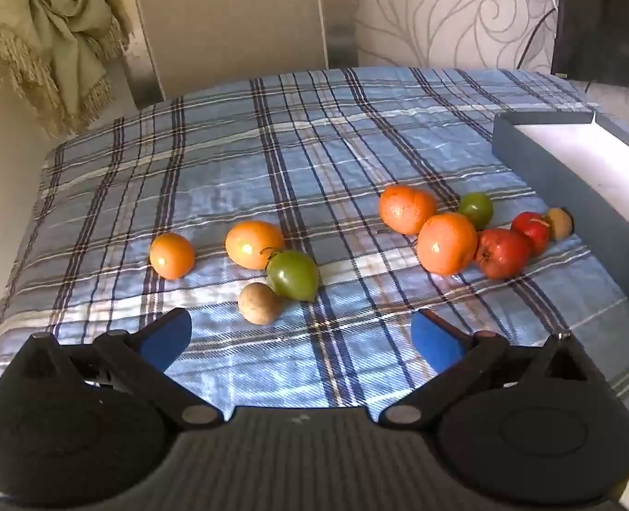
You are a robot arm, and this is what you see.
In camera coordinates, the brown fruit at (x=259, y=303) has a depth of 186 millimeters.
The segment joining pixel (x=345, y=289) and the gray box at (x=579, y=182) has a length of 189 millimeters.
The range from the camera to pixel (x=443, y=102) is 407 millimeters.
Pixel (x=83, y=230) and the brown fruit at (x=259, y=303) are 247 millimeters apart.
